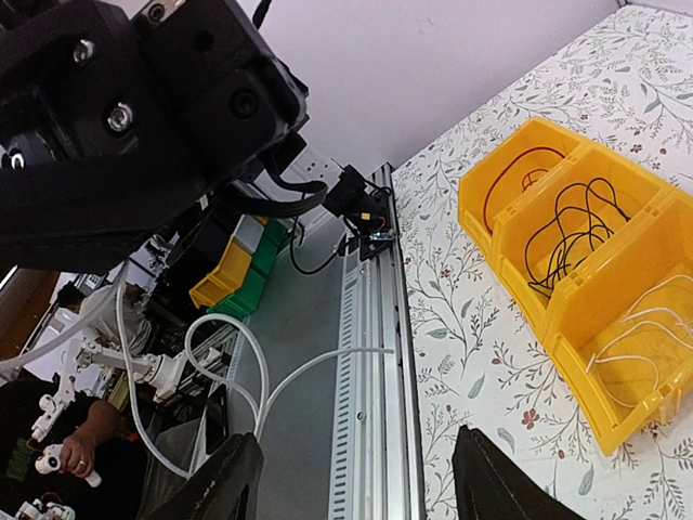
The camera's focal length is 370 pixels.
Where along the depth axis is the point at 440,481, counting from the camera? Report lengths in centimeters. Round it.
Close to 31cm.

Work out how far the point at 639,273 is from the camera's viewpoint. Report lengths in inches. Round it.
The depth is 10in.

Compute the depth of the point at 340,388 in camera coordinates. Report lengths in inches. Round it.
About 20in.

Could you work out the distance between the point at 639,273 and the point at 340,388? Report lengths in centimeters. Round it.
It's about 40cm.

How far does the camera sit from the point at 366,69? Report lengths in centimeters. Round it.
Looks like 73cm.

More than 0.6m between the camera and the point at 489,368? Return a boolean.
False

